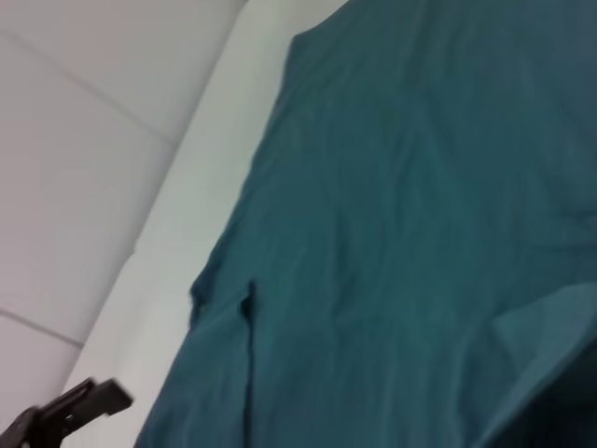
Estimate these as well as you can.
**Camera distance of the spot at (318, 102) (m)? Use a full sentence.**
From the lens, the spot at (318, 102) is about 0.625 m away.

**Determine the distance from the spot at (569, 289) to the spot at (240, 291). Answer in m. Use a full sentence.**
The straight-line distance between the spot at (569, 289) and the spot at (240, 291) is 0.317 m.

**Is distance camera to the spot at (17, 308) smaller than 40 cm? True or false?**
false

